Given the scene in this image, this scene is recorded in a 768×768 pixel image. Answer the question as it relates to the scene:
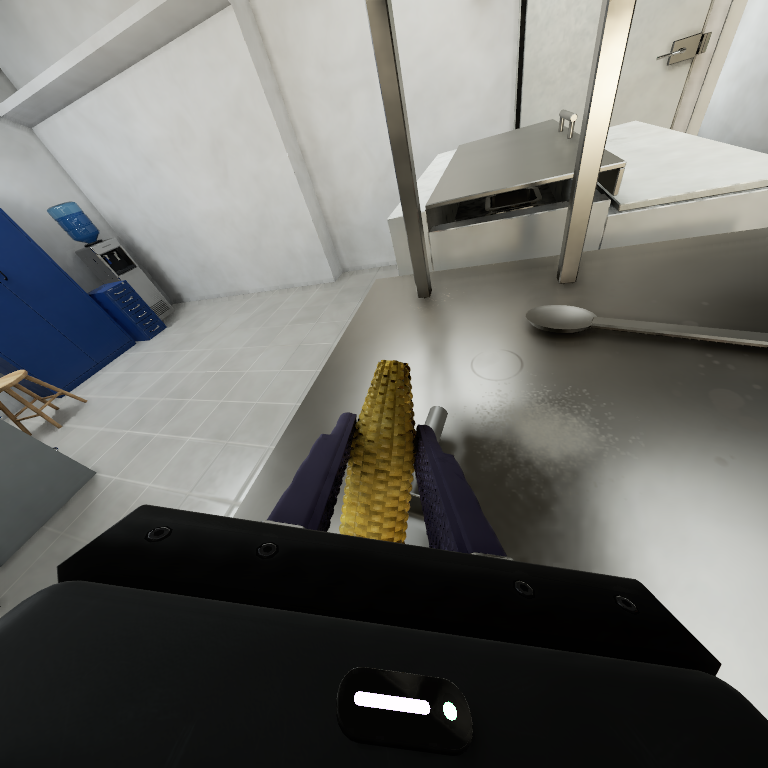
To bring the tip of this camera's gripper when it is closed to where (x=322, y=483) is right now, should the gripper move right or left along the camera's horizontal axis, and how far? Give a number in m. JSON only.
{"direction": "left", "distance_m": 0.024}

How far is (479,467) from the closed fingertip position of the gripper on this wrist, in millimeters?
155

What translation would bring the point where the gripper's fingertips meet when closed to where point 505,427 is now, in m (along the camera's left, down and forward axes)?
(-0.143, 0.015, 0.130)

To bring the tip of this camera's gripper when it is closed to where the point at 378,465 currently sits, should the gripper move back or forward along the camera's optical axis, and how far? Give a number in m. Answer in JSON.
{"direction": "back", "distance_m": 0.035}

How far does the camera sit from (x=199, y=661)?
0.04 metres

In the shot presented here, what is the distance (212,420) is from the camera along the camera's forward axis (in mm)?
1948

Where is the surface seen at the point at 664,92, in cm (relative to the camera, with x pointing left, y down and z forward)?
(-180.8, -187.9, 182.8)

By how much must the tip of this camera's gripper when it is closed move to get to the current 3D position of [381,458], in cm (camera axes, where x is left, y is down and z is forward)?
(0.2, 0.9, -3.4)

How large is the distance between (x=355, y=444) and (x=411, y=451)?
37 millimetres

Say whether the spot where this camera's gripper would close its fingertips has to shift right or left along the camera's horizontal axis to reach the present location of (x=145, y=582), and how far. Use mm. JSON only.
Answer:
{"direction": "left", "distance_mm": 45}

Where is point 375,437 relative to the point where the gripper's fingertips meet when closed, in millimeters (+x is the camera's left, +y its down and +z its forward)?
(6, -4, -32)

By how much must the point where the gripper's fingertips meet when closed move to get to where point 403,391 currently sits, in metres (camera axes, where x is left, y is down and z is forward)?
(-0.012, -0.032, -0.020)

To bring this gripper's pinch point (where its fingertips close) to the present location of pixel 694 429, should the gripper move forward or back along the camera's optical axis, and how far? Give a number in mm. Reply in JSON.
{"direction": "forward", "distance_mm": 77}

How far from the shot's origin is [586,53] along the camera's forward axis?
1.80 metres

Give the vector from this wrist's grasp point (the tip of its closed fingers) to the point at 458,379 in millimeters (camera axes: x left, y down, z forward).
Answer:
(-107, -43, 206)

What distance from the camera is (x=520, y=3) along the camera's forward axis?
1.77 m

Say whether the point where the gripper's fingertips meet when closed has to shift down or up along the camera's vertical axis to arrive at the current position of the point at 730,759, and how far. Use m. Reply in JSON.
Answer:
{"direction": "down", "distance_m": 0.017}

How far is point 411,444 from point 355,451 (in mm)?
36

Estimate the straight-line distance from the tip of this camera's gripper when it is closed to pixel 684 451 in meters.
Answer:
0.29

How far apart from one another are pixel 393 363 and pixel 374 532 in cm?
10.4
